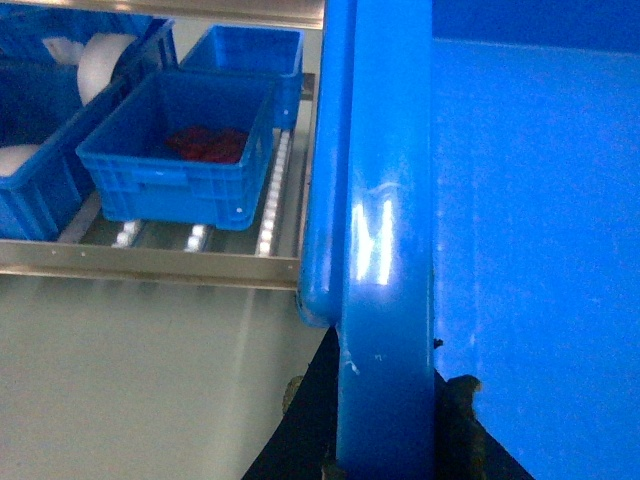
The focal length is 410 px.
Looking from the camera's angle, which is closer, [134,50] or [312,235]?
[312,235]

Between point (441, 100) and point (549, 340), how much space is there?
0.509 feet

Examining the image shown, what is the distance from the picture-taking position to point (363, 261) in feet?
0.229

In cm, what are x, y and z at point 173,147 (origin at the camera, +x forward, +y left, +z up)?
(104.5, 40.5, 26.5)

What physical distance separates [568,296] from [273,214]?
747 mm

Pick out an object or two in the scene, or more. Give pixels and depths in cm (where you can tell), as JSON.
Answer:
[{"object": "shelf rollers", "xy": [266, 214], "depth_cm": 91.9}, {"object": "smaller blue box", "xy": [180, 156]}]

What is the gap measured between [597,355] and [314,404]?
21.7 centimetres

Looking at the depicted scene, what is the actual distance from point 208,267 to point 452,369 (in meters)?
0.691

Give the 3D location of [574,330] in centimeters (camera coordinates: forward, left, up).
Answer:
(22.3, -13.6, -4.5)

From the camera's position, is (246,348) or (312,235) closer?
(312,235)

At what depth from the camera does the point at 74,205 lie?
84.2 centimetres

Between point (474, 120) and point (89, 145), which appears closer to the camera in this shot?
point (474, 120)

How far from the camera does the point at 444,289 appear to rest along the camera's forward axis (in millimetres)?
224

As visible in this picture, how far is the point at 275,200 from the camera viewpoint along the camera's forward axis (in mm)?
952

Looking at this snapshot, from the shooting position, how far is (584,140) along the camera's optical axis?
0.254 meters

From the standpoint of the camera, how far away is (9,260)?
80.0 centimetres

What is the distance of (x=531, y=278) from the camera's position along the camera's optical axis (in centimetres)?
22.8

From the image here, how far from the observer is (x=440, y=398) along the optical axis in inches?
2.61
